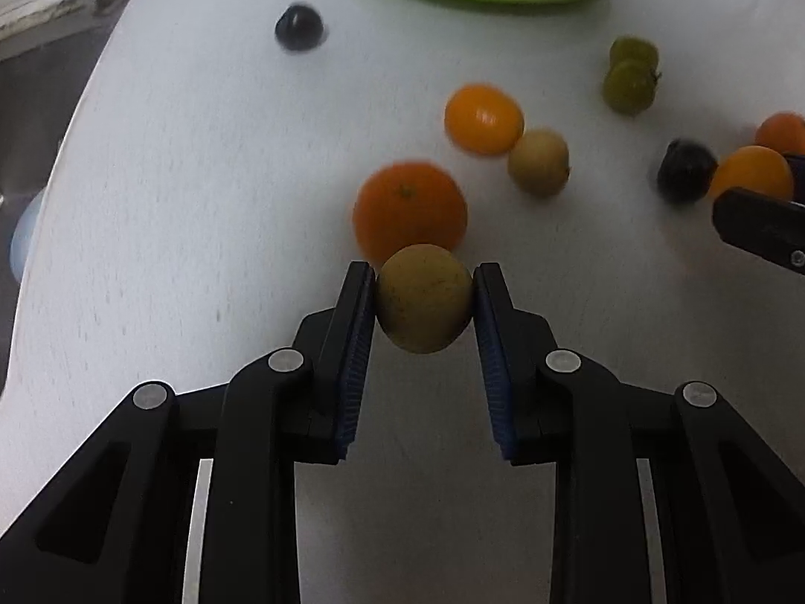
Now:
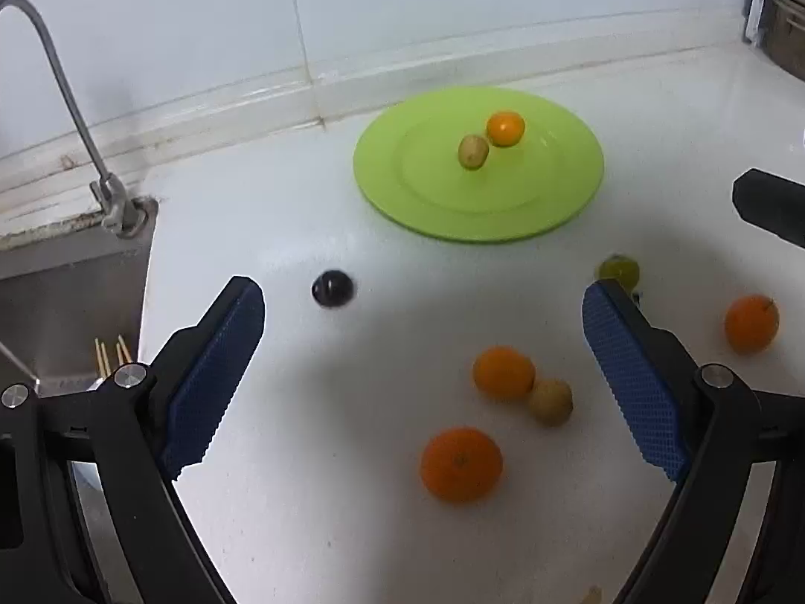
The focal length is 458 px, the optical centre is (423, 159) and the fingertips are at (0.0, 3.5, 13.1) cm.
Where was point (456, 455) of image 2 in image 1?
[402, 186]
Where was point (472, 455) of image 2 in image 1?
[423, 193]
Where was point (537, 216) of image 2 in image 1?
out of view
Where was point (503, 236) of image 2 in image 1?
out of view
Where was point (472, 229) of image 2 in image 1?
out of view
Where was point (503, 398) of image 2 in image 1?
[478, 149]
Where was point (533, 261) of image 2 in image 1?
[535, 32]
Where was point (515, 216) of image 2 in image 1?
out of view
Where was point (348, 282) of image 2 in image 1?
[317, 22]
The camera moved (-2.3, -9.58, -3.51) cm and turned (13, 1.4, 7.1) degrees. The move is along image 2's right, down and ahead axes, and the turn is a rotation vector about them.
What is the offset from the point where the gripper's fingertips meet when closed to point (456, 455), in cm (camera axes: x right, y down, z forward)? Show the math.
In image 1: (402, 186)
Lens distortion: too large to triangulate
Estimated depth ≈ 18.5 cm
Right of the camera ≈ 1.6 cm
Down from the camera ≈ 14.1 cm
Offset = (right, down, depth) − fingertips = (1.6, 14.1, 18.5) − (0.0, 3.5, 13.1) = (1.6, 10.6, 5.4) cm
Between the fingers? no
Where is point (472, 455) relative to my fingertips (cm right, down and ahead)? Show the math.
In image 1: (423, 193)
Lens distortion: too large to triangulate
Estimated depth ≈ 18.4 cm
Right of the camera ≈ 2.3 cm
Down from the camera ≈ 14.1 cm
Offset = (right, down, depth) − fingertips = (2.3, 14.1, 18.4) − (0.0, 3.5, 13.1) = (2.3, 10.6, 5.3) cm
Between the fingers? no
